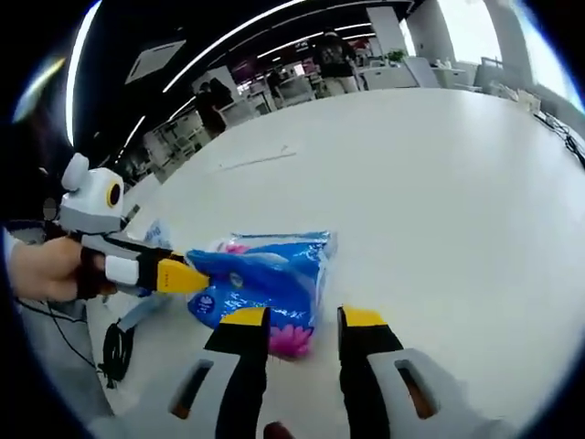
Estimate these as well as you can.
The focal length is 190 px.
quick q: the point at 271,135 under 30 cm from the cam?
no

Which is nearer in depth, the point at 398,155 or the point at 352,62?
point at 398,155

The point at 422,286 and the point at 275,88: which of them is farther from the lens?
point at 275,88

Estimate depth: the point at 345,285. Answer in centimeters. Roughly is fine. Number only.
14

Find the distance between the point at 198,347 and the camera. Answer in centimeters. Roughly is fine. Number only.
13

